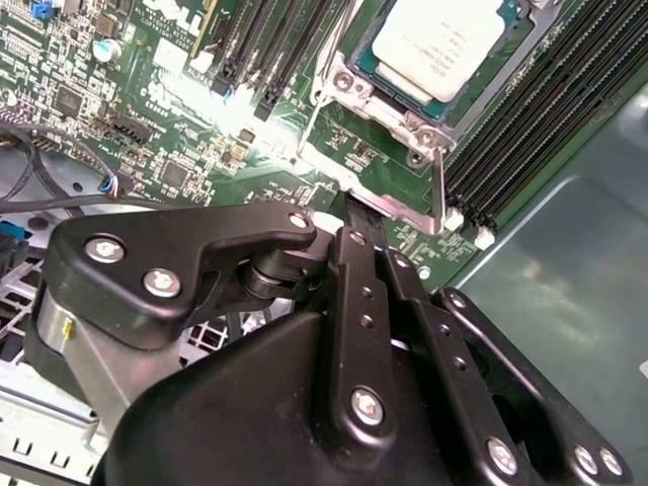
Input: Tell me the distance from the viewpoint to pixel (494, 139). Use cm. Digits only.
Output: 19.1
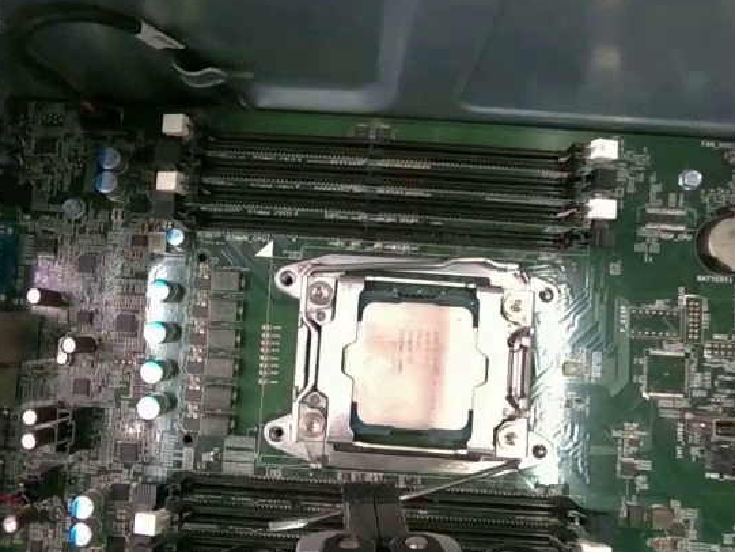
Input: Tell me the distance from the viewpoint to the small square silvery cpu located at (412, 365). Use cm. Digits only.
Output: 18.7
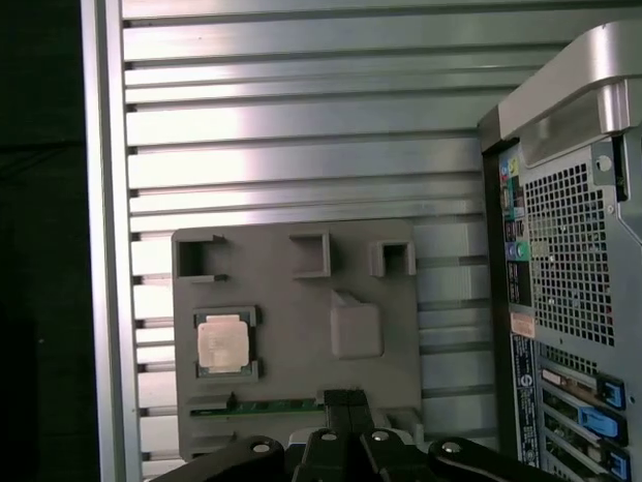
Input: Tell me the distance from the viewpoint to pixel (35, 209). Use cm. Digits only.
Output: 119.9
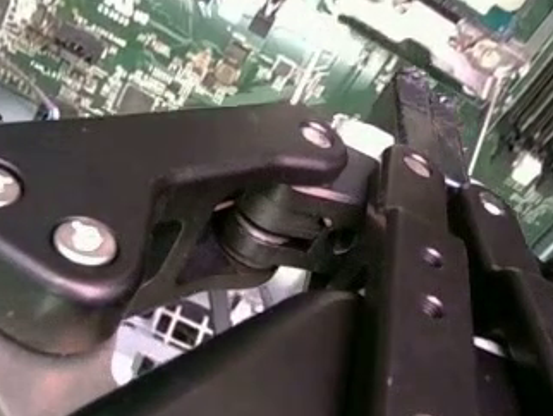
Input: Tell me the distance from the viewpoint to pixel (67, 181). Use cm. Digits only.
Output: 8.0
